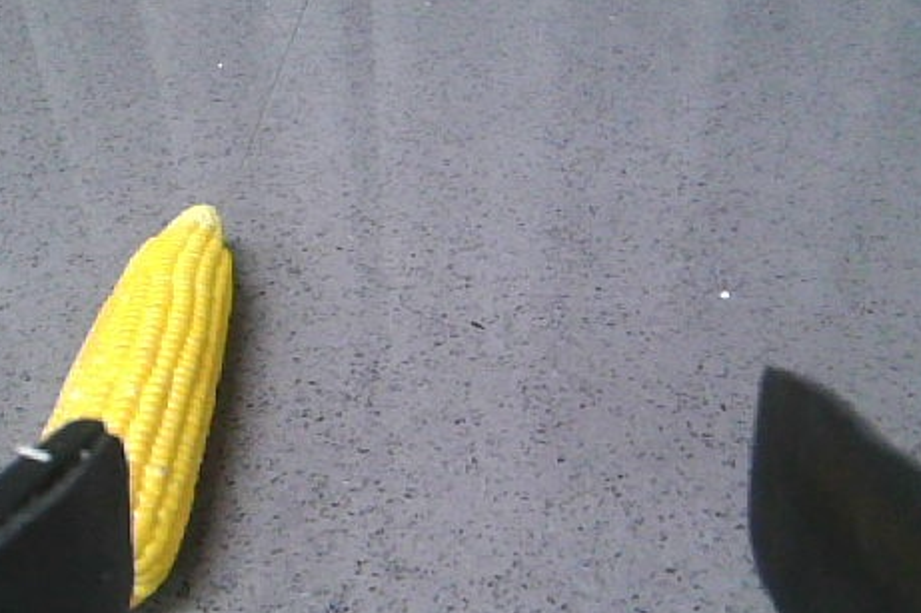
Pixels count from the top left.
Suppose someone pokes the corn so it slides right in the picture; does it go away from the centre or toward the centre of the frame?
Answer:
toward the centre
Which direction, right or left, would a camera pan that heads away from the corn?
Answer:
right
